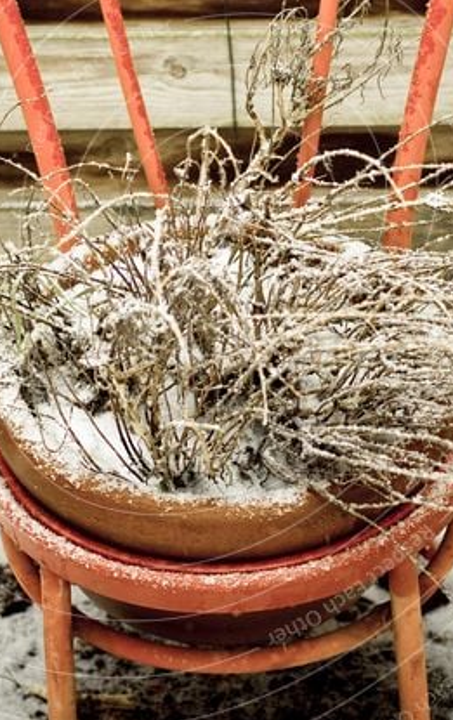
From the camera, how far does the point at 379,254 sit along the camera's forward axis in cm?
125

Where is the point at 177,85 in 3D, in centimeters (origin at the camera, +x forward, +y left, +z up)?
(212, 8, 47)

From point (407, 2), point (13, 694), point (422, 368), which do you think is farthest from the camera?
point (407, 2)

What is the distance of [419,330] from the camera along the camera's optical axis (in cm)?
122

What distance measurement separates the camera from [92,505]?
1263 millimetres

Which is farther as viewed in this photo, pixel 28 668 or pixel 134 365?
pixel 28 668

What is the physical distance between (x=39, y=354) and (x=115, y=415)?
160mm

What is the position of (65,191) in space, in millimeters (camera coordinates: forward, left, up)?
(1574, 203, 212)

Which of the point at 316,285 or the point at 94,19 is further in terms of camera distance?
the point at 94,19

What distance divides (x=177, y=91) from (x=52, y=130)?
26.4 inches

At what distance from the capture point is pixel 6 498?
4.37 feet

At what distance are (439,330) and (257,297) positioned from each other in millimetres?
186

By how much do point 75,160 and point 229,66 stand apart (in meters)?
0.32

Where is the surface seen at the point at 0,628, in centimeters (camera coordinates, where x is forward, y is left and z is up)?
(189, 33, -40)

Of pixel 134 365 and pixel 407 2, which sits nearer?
pixel 134 365

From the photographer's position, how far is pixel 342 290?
4.01ft

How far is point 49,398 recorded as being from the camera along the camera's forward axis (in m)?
1.39

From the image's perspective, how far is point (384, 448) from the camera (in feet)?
4.03

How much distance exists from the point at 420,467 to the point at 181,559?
0.26 m

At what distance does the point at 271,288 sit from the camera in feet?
4.16

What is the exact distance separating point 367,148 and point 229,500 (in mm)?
1112

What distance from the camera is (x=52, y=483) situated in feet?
4.20

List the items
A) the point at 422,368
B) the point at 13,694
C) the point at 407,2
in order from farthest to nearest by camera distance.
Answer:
1. the point at 407,2
2. the point at 13,694
3. the point at 422,368
